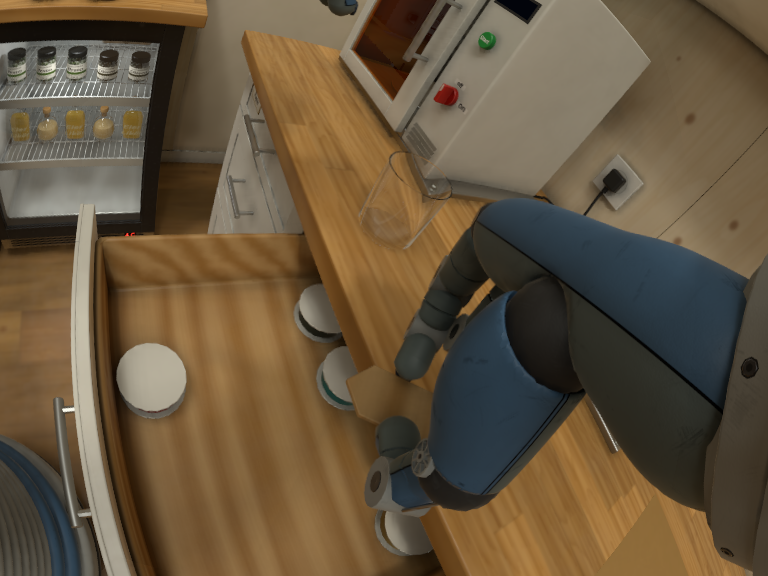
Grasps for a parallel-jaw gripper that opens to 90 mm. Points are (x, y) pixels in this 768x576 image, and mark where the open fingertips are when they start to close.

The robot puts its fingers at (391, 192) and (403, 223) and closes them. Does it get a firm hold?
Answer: No

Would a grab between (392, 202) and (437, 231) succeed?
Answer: No

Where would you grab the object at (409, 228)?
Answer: [[367, 181], [436, 227]]

